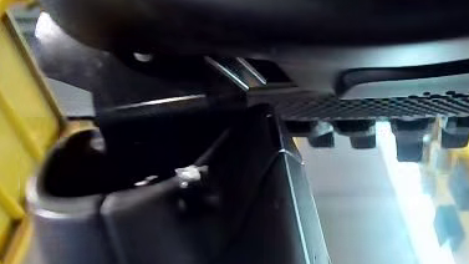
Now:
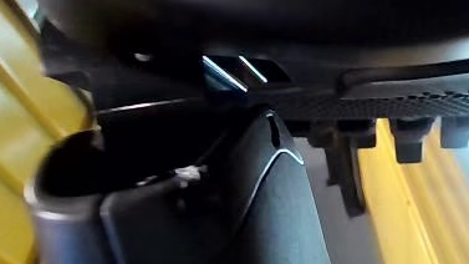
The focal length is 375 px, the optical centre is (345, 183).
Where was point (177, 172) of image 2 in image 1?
on the gripper
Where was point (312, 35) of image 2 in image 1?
on the gripper
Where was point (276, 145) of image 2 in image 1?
on the gripper
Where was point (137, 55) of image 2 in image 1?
on the gripper
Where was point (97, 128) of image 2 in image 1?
on the gripper
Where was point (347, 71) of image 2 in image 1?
on the gripper
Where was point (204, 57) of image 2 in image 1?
on the gripper
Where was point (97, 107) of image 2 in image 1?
on the gripper
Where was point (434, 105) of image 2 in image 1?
on the gripper
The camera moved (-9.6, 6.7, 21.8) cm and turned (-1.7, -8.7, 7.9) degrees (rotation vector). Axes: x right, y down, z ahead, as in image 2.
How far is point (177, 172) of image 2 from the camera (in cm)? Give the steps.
Match in image 1: it moves with the camera, so can't triangulate
Estimated depth ≈ 4.7 cm
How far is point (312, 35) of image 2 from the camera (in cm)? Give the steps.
Match in image 1: it moves with the camera, so can't triangulate
Estimated depth ≈ 5.3 cm
